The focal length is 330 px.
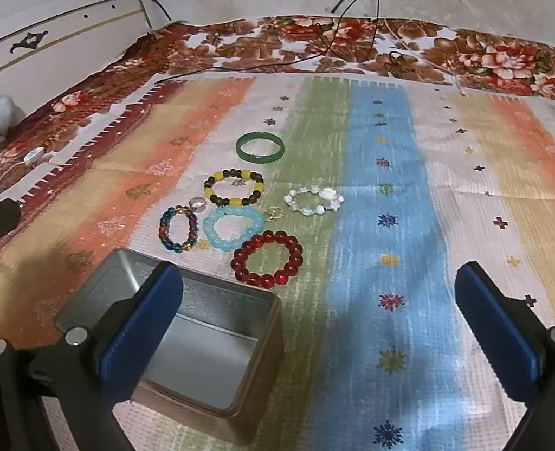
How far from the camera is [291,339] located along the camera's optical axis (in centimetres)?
26.2

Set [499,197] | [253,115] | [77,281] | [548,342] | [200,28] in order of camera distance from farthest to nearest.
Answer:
[200,28] > [253,115] > [499,197] > [77,281] > [548,342]

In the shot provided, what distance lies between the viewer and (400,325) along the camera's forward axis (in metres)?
0.248

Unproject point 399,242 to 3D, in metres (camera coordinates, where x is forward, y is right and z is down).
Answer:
(0.328, 0.125, 0.019)

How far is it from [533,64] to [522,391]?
3.414 ft

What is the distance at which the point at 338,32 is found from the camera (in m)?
0.930

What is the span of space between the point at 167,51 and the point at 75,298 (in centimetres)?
97.1

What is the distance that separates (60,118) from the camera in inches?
25.45

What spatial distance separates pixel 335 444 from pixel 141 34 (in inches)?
54.76

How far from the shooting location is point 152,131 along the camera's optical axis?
1.857 ft

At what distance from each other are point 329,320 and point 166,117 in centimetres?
51.1

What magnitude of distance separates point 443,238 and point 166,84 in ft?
2.406

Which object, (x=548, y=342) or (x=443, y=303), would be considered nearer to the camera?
(x=548, y=342)

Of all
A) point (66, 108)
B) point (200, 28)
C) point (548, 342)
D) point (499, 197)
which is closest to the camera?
point (548, 342)

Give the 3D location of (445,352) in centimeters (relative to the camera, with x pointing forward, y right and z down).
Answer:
(22.4, 12.6, 10.5)

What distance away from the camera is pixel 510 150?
0.440 metres

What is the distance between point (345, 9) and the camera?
3.094ft

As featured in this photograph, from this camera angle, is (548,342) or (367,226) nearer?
(548,342)

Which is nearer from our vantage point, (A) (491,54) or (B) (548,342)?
(B) (548,342)

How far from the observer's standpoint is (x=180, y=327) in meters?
0.270

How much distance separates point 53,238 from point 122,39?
0.996m

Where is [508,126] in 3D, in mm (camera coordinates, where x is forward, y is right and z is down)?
(502, 439, -177)

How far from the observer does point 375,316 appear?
260mm
